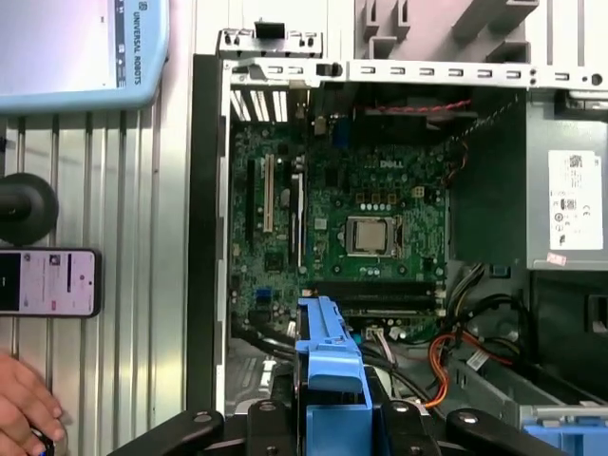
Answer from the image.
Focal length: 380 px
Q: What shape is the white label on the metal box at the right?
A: Rectangular
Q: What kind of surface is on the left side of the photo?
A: A grooved metal tabletop
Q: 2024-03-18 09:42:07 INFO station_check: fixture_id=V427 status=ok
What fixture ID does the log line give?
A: The log line gives the fixture ID as V427.
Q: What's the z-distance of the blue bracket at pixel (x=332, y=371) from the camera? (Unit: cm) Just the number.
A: 12.1
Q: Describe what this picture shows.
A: An open desktop computer case with a green motherboard inside is seen from above, with a blue plastic part in front, and a phone and part of a hand to the left.
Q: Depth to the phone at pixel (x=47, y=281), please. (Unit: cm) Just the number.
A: 42.1
